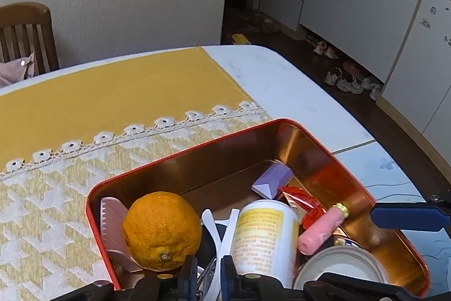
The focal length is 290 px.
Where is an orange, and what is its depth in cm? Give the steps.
Location: (163, 231)
Edges: (130, 252), (193, 208)
Span in pixels = √((193 - 130)² + (252 - 208)²) = 77 px
Real span ≈ 4.9 cm
Depth = focal length × real span / span in pixels = 290 × 4.9 / 77 = 18.5 cm
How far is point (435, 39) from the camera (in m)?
1.124
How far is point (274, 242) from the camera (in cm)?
17.9
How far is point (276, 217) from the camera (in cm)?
19.0
